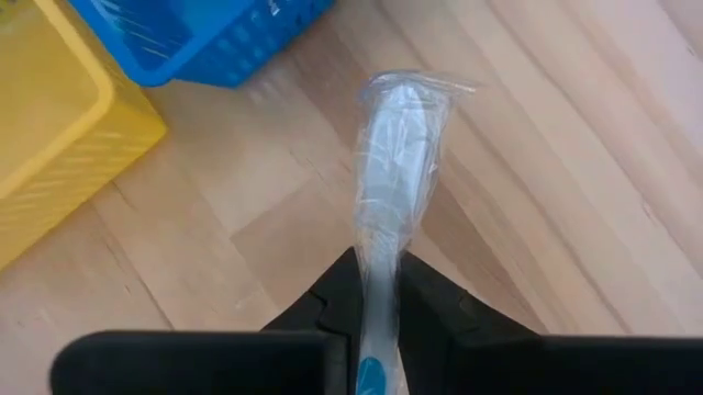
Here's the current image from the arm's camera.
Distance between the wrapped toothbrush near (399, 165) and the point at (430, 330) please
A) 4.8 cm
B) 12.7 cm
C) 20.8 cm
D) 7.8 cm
A
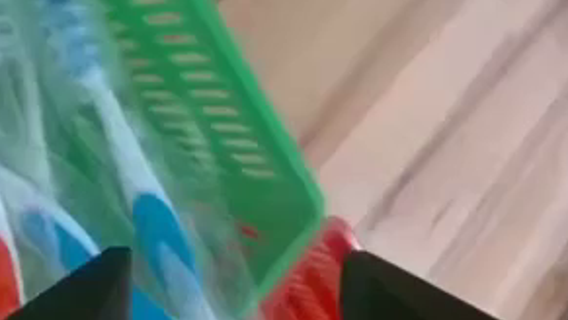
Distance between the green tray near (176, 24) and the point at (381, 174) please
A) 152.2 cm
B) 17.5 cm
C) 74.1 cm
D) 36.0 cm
B
